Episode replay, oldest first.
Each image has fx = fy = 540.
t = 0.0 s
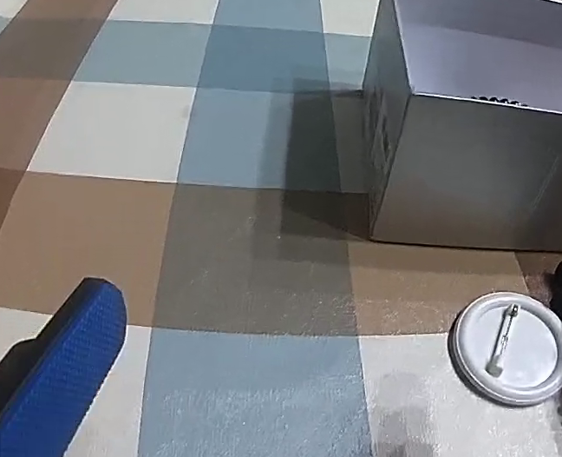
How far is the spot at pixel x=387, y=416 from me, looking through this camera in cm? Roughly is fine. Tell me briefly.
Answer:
Roughly 15 centimetres from the viewpoint.
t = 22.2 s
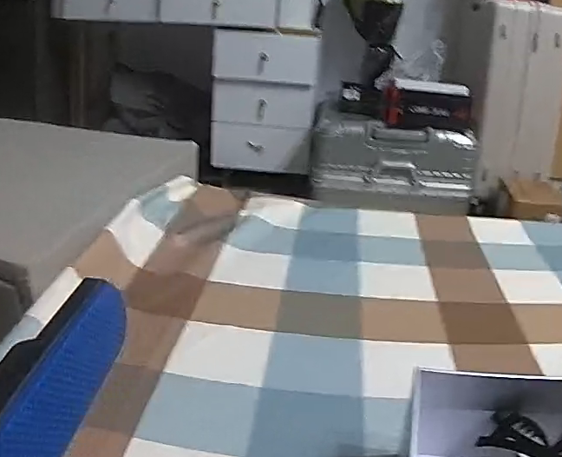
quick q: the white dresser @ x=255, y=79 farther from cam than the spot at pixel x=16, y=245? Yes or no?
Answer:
yes
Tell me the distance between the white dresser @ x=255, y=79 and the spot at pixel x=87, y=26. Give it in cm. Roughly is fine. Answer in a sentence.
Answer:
It's about 72 centimetres.
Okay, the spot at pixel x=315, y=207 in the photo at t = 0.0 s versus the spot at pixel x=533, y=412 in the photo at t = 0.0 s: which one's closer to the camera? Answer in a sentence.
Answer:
The spot at pixel x=533, y=412 in the photo at t = 0.0 s sits closer.
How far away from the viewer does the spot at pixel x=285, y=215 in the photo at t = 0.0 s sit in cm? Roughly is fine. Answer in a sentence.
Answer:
I'd say 20 centimetres.
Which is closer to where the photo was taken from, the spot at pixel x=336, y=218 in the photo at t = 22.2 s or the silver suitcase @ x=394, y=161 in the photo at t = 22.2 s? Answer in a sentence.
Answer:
It looks like the spot at pixel x=336, y=218 in the photo at t = 22.2 s is nearer.
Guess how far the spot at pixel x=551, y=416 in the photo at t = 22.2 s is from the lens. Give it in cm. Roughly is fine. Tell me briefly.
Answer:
Close to 24 centimetres.
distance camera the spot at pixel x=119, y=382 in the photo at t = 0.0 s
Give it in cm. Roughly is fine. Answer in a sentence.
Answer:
The spot at pixel x=119, y=382 in the photo at t = 0.0 s sits about 15 centimetres away.
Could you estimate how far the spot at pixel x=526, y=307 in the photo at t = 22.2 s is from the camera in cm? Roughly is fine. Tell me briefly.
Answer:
Around 42 centimetres.
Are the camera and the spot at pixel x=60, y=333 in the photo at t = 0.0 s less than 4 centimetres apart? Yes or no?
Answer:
no
